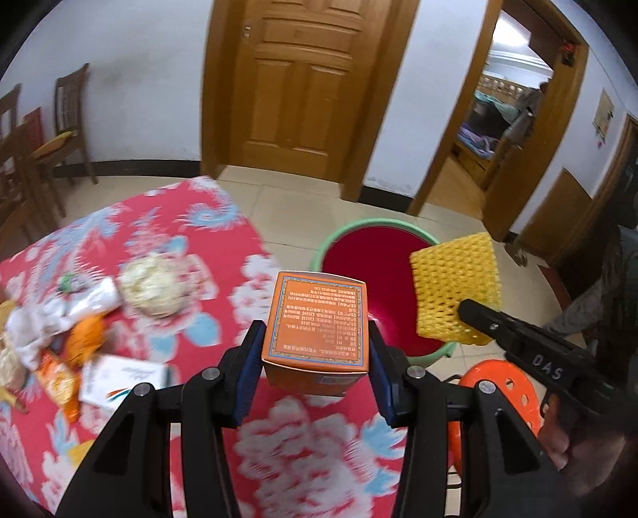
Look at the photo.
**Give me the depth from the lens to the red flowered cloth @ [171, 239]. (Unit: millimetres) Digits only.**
277

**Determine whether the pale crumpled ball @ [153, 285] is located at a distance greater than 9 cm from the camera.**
yes

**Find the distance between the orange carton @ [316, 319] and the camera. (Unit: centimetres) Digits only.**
10.5

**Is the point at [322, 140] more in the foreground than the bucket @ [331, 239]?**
no

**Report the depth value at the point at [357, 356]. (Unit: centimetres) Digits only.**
9.7

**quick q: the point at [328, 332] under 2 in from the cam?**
no

